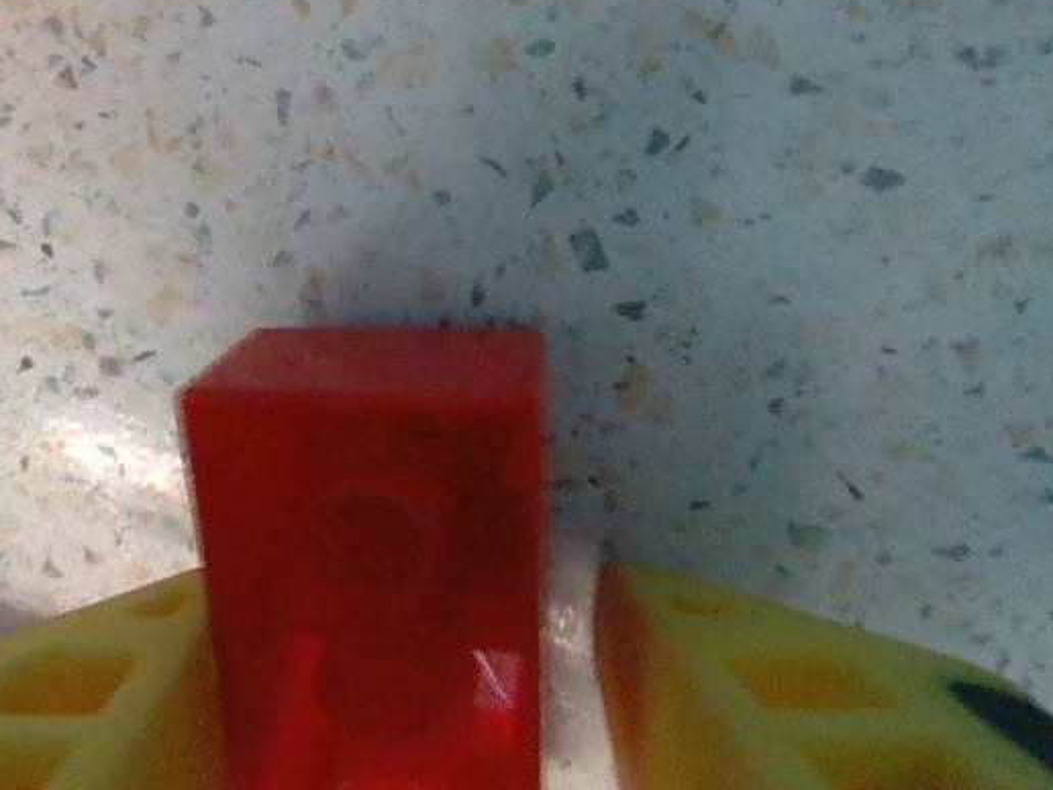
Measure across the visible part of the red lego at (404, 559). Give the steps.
True span ≈ 3.0 cm
Endpoints: (205, 559), (541, 559)
Span in pixels = 541 - 205 = 336 px
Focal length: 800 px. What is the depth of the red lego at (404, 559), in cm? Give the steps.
Distance from the camera = focal length * true span / span in pixels = 800 * 3.0 / 336 = 7.1 cm
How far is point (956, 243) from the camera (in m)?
0.076
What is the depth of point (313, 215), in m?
0.087
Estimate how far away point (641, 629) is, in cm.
7.6
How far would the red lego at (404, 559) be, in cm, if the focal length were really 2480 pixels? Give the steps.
Distance from the camera = focal length * true span / span in pixels = 2480 * 3.0 / 336 = 22.1 cm
